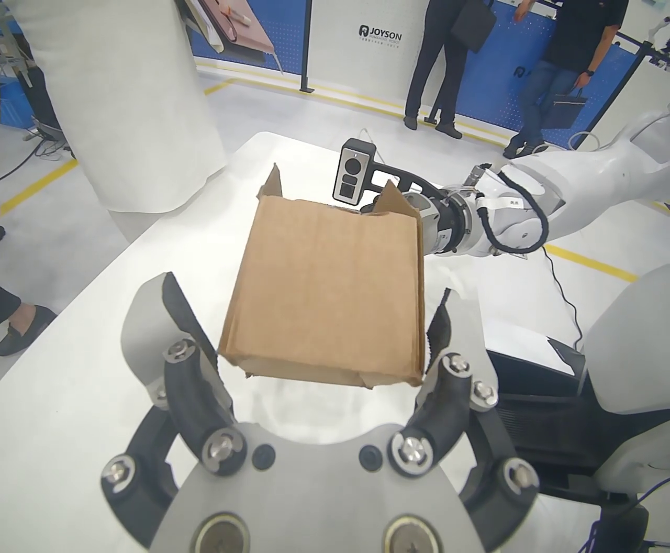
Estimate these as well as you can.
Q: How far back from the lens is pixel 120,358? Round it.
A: Roughly 29 centimeters from the viewpoint.
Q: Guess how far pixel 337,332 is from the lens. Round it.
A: The camera is 9 centimeters from pixel 337,332.
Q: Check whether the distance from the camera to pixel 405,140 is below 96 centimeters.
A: No
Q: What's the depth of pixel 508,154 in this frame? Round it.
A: Roughly 240 centimeters.
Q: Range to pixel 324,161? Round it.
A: Approximately 66 centimeters.
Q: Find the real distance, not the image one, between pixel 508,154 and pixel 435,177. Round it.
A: ~117 centimeters
